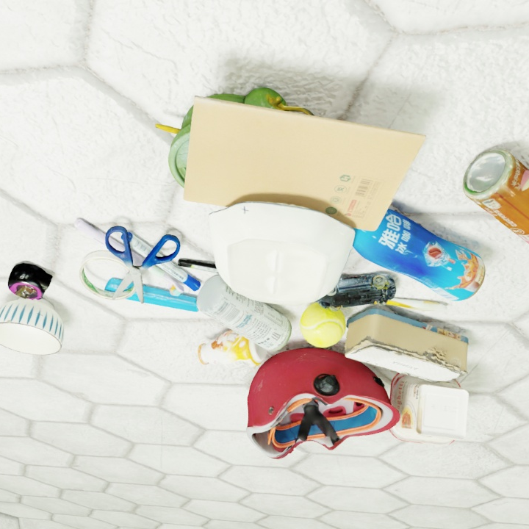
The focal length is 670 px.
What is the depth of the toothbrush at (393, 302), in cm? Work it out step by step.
Edges: (324, 306), (431, 310)
Actual span parallel to the image plane ≈ 14.9 cm
Span in pixels = √((431 - 324)² + (310 - 306)²) = 107 px
Depth = focal length · actual span / span in pixels = 670 · 14.9 / 107 = 93.3 cm
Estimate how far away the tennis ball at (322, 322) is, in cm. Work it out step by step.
Edges: (299, 325), (346, 325)
Actual span parallel to the image plane ≈ 6.6 cm
Span in pixels = 346 - 299 = 47 px
Depth = focal length · actual span / span in pixels = 670 · 6.6 / 47 = 94.1 cm
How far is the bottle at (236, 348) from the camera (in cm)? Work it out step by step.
Edges: (197, 348), (267, 352)
Actual span parallel to the image plane ≈ 11.1 cm
Span in pixels = √((267 - 197)² + (352 - 348)²) = 70 px
Depth = focal length · actual span / span in pixels = 670 · 11.1 / 70 = 106.2 cm
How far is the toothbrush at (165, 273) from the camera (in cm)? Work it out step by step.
Edges: (78, 218), (184, 289)
Actual span parallel to the image plane ≈ 17.3 cm
Span in pixels = √((184 - 78)² + (289 - 218)²) = 128 px
Depth = focal length · actual span / span in pixels = 670 · 17.3 / 128 = 90.6 cm
